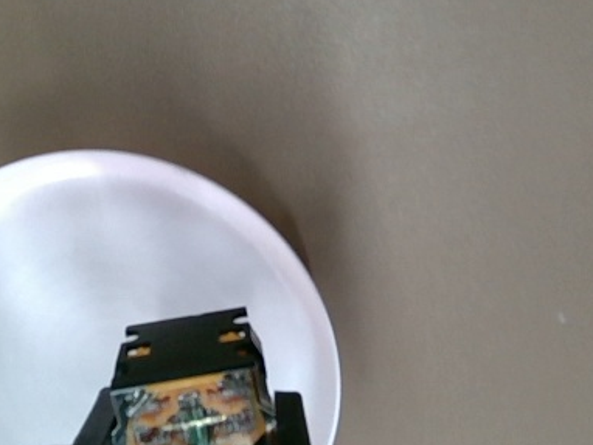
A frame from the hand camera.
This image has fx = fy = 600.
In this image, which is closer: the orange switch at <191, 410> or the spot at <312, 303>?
the orange switch at <191, 410>
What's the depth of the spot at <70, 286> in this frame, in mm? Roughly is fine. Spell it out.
two hundred thirty-one millimetres
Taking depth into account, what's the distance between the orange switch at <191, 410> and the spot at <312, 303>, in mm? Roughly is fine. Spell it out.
one hundred millimetres
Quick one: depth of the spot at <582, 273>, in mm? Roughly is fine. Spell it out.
two hundred forty-two millimetres
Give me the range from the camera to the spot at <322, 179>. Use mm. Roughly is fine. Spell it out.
two hundred thirty-two millimetres
